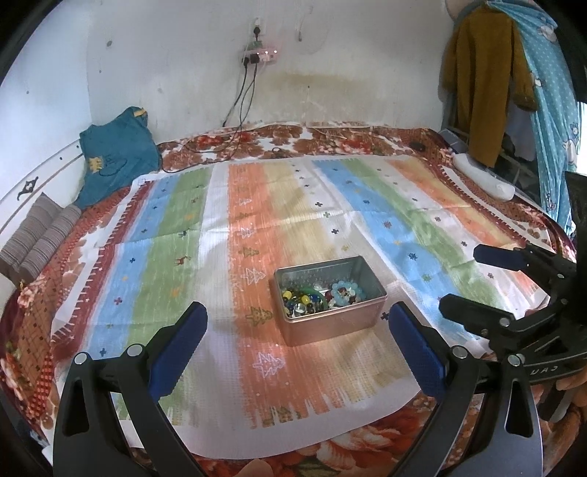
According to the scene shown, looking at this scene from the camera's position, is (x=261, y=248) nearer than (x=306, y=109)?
Yes

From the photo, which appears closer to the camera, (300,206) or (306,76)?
(300,206)

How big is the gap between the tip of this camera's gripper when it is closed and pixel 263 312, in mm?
218

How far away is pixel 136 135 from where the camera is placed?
2.588 ft

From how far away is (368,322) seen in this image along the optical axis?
0.992ft

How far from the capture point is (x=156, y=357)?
0.062 metres

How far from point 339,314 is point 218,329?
17.4 cm

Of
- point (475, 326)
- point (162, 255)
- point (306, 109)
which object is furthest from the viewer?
point (306, 109)

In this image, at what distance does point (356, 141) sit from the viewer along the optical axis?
985 millimetres

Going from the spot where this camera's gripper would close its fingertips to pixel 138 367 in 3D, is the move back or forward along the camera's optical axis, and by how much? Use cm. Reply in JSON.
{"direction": "back", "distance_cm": 7.6}

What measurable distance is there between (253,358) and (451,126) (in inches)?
63.73

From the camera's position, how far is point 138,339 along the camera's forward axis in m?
0.260

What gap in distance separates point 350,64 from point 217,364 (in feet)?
4.236

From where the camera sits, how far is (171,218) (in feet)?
1.694

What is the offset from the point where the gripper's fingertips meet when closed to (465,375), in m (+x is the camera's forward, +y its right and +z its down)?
(-0.082, 0.056, 0.009)

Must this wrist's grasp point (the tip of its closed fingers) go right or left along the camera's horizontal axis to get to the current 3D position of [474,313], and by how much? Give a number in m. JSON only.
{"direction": "right", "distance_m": 0.103}

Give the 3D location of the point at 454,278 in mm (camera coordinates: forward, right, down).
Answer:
(382, 324, 76)

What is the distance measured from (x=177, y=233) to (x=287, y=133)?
0.757 m

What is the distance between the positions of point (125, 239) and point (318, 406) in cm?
55.7

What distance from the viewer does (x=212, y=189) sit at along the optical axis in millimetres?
627

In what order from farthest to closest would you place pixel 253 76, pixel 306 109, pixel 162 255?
1. pixel 306 109
2. pixel 253 76
3. pixel 162 255

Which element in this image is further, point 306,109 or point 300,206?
point 306,109

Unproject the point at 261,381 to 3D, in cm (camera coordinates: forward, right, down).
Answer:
(23.9, -4.5, 17.3)

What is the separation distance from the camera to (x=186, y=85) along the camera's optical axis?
801 mm

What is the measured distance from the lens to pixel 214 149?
0.884 meters

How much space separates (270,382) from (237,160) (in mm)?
795

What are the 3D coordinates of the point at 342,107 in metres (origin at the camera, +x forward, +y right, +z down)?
(1.030, 0.236, -0.714)
